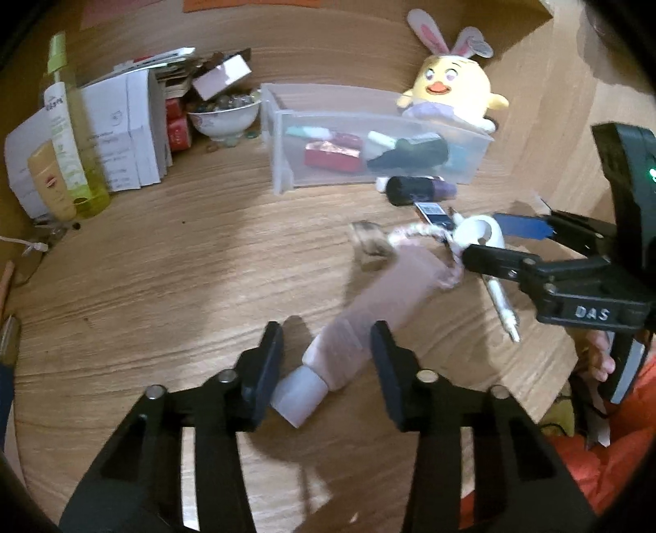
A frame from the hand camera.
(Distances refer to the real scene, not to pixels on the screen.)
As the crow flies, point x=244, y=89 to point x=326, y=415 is 39 cm.
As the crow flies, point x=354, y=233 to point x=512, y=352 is 15 cm.
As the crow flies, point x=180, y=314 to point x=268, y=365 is 8 cm.
